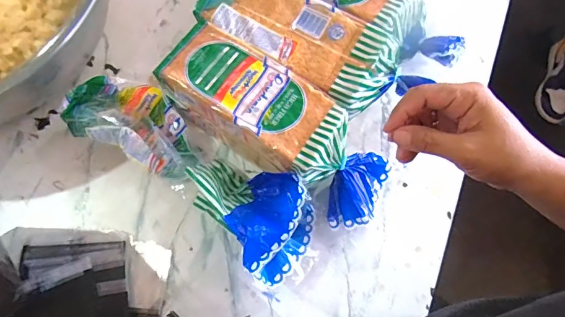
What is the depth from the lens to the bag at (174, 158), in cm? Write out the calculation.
Edges: (77, 85), (300, 257)
Real size across the line of sight ≈ 39.5 cm
Size in the image = sqrt((300 - 77)^2 + (257 - 85)^2) = 282 px
Focal length ≈ 390 px
Depth = focal length * real size / size in the image = 390 * 39.5 / 282 = 54.6 cm
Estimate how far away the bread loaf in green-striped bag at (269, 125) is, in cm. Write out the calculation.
Edges: (165, 58), (373, 210)
Real size across the line of sight ≈ 36.6 cm
Size in the image = sqrt((373 - 165)^2 + (210 - 58)^2) = 258 px
Depth = focal length * real size / size in the image = 390 * 36.6 / 258 = 55.3 cm
